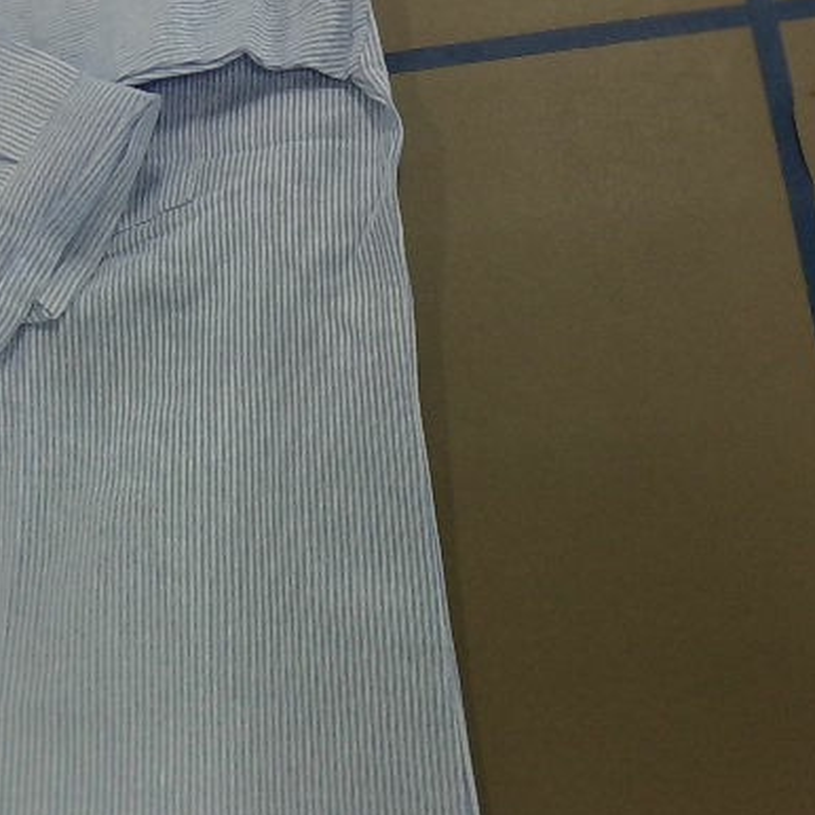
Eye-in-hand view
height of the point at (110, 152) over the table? It's 1.7 cm up.
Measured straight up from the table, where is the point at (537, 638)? It's 0.0 cm up.
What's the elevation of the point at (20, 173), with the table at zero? It's 2.1 cm up.
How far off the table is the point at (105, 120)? Its height is 1.7 cm.
